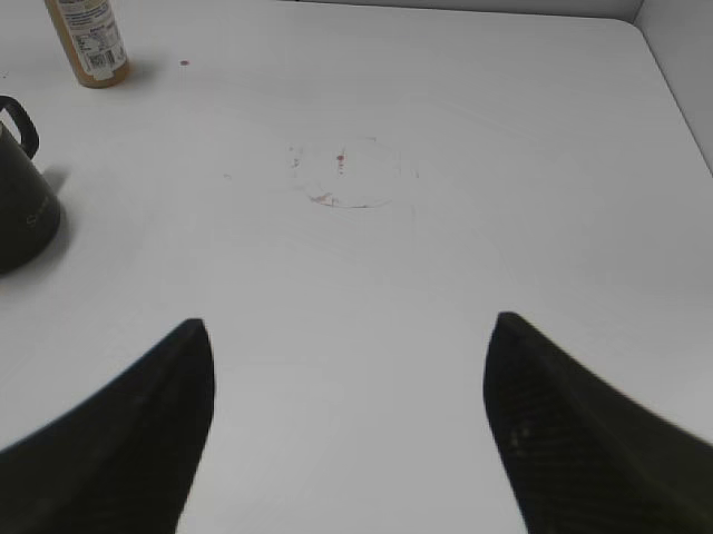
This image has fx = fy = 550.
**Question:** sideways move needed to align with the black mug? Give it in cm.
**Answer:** 21.3 left

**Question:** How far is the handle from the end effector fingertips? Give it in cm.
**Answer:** 41.5

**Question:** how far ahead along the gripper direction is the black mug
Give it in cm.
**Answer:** 25.6

